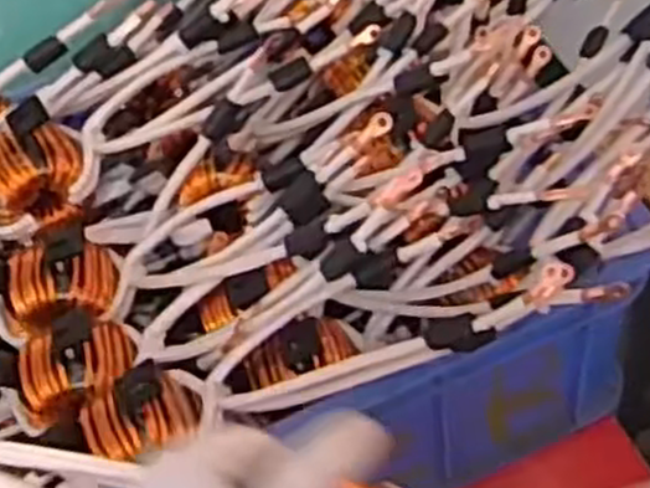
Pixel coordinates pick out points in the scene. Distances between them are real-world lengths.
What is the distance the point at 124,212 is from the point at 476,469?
14.02 inches

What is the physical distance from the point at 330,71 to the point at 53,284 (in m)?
0.278

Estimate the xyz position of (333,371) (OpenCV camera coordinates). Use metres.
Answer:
(0.006, 0.084, 0.641)

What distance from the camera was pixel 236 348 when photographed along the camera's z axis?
0.657 m

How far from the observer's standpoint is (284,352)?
665mm

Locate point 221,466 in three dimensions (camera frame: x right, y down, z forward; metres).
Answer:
(-0.036, 0.079, 0.348)

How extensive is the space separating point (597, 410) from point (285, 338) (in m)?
0.301

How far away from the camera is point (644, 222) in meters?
0.685

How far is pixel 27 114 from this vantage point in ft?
2.474

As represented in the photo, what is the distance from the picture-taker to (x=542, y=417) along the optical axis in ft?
2.623

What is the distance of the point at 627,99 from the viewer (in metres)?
0.671

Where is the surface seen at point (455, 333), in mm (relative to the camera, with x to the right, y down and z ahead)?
(81, 56, 608)

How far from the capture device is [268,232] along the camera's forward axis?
2.306 feet

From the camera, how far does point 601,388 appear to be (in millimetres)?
800

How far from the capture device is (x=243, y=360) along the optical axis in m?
0.686
